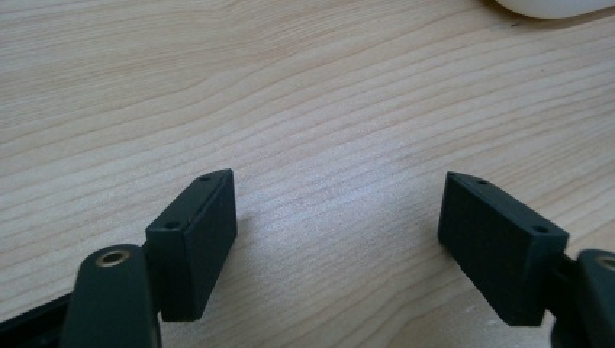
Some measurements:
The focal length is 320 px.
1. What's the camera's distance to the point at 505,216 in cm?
6.8 cm
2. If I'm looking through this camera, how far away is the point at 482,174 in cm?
11.7 cm
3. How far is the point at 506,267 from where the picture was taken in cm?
6.7 cm
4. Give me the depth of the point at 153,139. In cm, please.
12.6 cm
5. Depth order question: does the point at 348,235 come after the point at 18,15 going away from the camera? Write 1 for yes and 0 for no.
0
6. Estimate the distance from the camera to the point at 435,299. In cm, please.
9.7 cm
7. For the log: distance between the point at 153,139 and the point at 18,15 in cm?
12.0 cm
